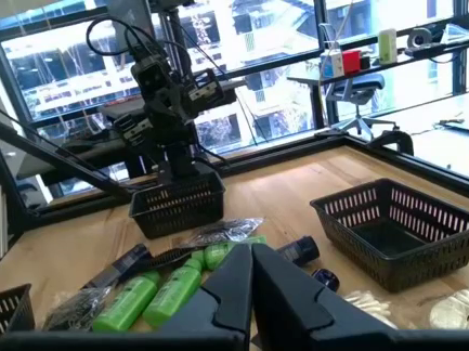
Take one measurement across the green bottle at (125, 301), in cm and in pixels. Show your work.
Real size ≈ 3.2 cm
Endpoints: (118, 294), (139, 313)
Apparent size = √((139 − 118)² + (313 − 294)²) = 28 px
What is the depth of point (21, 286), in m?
0.41
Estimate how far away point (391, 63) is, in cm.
222.8
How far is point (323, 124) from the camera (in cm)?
265.4
